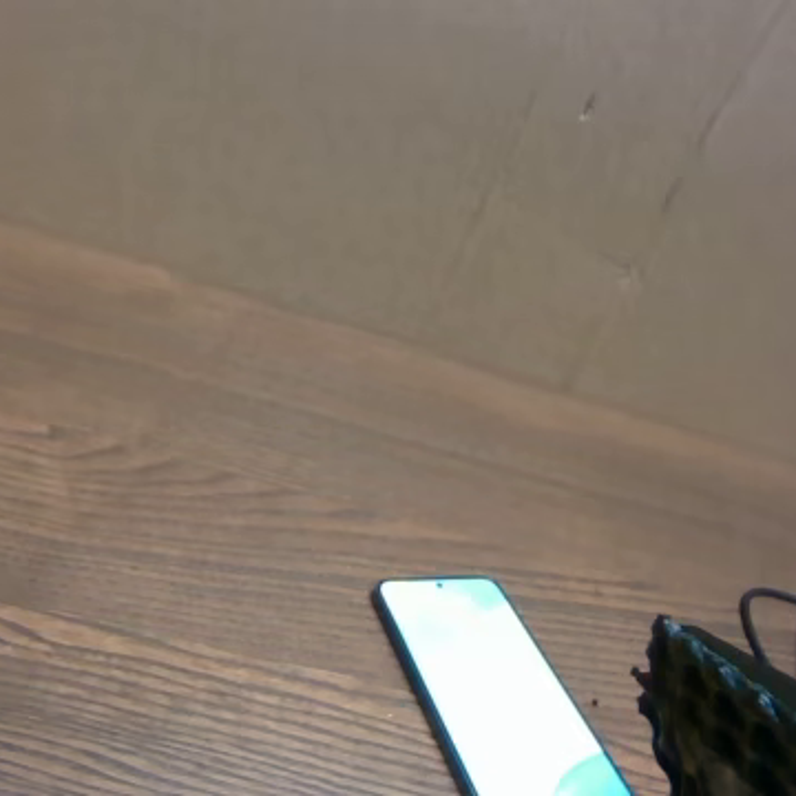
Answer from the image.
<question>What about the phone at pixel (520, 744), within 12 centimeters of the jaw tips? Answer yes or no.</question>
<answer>no</answer>
